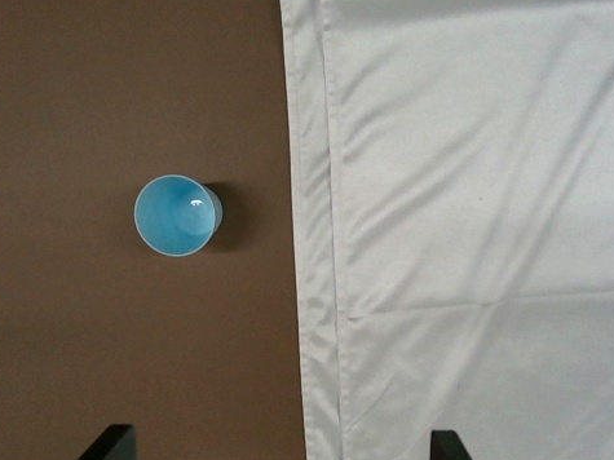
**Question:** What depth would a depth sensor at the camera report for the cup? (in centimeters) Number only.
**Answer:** 55.0

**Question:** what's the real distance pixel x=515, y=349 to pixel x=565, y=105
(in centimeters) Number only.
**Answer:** 26.7

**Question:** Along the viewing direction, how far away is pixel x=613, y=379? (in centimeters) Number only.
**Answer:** 54.6

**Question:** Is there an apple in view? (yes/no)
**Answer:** No.

